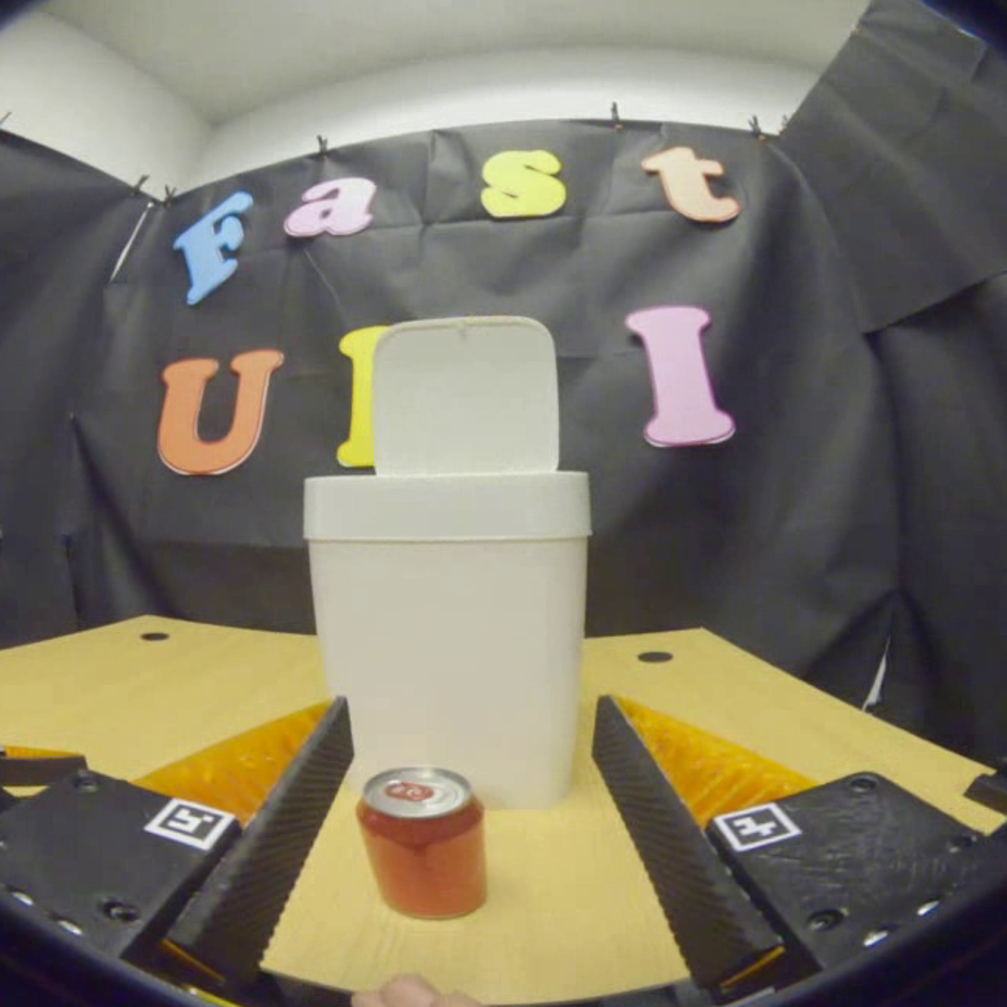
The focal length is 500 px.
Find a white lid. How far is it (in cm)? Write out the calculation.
Pixel: (466, 369)
Endpoints: (374, 398), (556, 393)
Size in the image = sqrt((556 - 374)^2 + (398 - 393)^2) = 182 px
True size ≈ 19.4 cm
Depth = focal length * true size / size in the image = 500 * 19.4 / 182 = 53.3 cm
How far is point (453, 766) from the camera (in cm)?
32.7
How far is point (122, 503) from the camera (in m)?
0.918
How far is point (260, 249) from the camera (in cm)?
100.0
